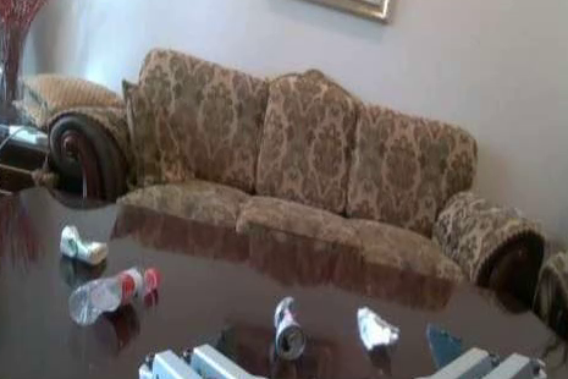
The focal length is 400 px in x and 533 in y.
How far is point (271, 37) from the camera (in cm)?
257.6
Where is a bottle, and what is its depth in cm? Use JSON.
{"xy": [104, 295], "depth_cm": 71.0}
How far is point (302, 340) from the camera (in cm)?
75.8
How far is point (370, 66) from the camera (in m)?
2.612
